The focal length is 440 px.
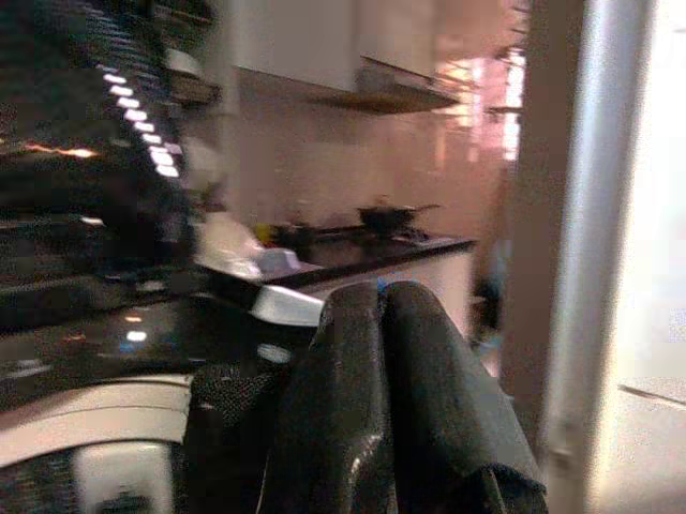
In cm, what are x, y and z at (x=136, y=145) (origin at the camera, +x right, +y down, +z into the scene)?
(-21.5, -11.4, 42.8)

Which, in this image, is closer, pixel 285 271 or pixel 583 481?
pixel 583 481

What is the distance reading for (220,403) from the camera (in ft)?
0.252

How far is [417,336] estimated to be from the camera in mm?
70

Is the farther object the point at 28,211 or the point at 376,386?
the point at 28,211

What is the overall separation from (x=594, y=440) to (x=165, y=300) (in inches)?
17.63

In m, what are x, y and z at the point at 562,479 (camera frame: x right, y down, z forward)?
(0.182, 0.191, 0.372)

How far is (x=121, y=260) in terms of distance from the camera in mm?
452

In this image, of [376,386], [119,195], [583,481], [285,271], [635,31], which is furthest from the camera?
[285,271]

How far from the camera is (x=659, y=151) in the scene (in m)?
0.306

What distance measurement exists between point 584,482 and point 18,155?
0.552m

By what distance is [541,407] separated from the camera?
1.225 feet

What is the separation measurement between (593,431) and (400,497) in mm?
367

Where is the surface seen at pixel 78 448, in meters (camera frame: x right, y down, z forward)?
(-0.337, 0.235, 0.528)

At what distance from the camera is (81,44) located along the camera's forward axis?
1.316 feet

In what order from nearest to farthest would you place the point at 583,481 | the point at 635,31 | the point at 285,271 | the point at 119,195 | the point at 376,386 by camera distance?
1. the point at 376,386
2. the point at 635,31
3. the point at 583,481
4. the point at 119,195
5. the point at 285,271

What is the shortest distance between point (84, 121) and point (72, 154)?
33 millimetres

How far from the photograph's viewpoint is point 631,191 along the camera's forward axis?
0.315 metres

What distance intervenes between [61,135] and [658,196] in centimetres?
49.1

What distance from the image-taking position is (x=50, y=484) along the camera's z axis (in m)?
0.526

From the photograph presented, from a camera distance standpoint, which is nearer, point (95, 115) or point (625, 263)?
point (625, 263)

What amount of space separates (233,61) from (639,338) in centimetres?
102.4

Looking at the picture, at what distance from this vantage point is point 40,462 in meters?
0.511
